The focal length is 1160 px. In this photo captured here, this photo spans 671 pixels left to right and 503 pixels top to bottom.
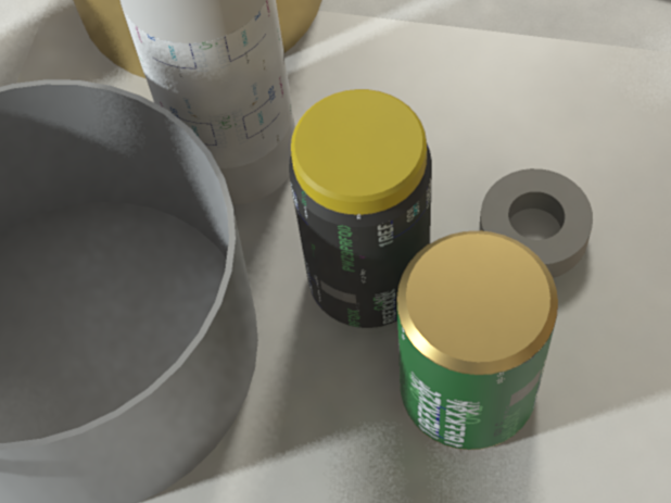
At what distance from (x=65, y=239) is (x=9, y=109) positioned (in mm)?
100

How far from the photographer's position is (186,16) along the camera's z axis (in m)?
0.55

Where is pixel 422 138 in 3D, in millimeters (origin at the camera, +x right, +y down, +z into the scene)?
(41, -53, 543)

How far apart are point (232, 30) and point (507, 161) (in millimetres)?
210

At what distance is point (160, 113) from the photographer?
23.15 inches

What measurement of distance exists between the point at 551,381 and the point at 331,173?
0.18m

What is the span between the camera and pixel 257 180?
2.221 feet

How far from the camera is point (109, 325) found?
655 mm

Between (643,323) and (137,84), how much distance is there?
1.135ft

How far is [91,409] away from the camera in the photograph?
0.63 m

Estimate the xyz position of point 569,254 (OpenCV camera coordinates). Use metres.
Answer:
(0.130, 0.002, 0.642)

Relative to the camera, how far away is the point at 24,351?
65.0 cm

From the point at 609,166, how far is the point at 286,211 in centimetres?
19.5

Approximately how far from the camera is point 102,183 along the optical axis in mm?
677

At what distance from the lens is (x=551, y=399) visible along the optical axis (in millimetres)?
621

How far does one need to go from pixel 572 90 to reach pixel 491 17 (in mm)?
76

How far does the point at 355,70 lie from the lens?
0.74 m

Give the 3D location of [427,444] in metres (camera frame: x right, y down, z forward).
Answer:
(0.049, 0.103, 0.613)
